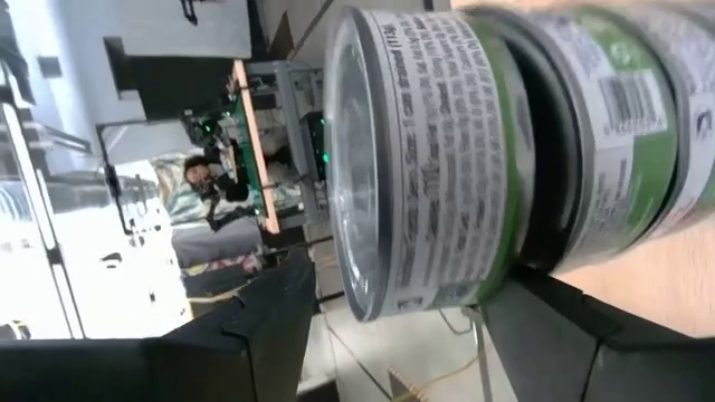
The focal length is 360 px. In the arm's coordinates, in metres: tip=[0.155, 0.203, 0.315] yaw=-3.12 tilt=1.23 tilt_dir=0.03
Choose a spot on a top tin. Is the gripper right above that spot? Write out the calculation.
Top tin: pixel (448, 168)
Where the gripper would land: (394, 267)
Error right in the picture ≈ 0.029 m
Error up in the picture ≈ 0.038 m
Picture right, in the arm's axes = (cos(yaw), sin(yaw)) = (cos(-3.12), sin(-3.12)) = (-1.000, -0.022)
Picture up, in the arm's axes = (-sin(yaw), cos(yaw)) = (0.022, -1.000)
Move = error right * picture right + error up * picture up = 0.029 * (-1.000, -0.022) + 0.038 * (0.022, -1.000) = (-0.028, -0.039) m
Goal = tip + move = (0.155, 0.203) + (-0.028, -0.039) = (0.127, 0.164) m
Distance to move = sqrt((-0.028)^2 + (-0.039)^2) = 0.048 m
Lined up (within 0.02 m)? 0.048 >= 0.02, so no
